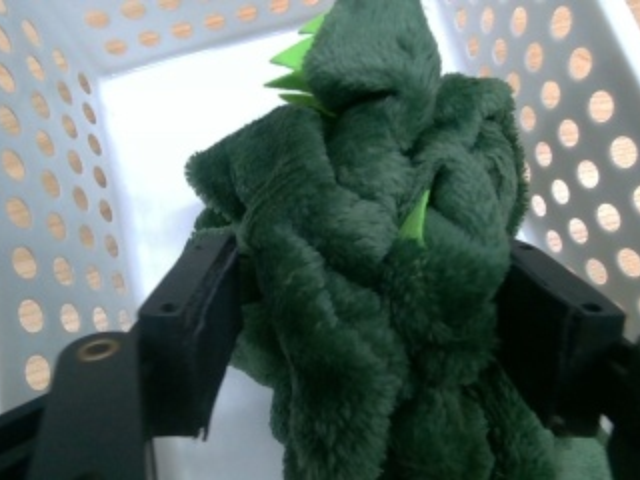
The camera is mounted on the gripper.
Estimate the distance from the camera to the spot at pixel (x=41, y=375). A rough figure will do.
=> It's about 104 mm away.
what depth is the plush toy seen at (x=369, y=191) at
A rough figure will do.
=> Roughly 87 mm.
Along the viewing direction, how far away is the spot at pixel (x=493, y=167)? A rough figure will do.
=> It's 119 mm away.
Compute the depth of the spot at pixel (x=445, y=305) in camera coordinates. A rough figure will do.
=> The spot at pixel (x=445, y=305) sits about 76 mm away.
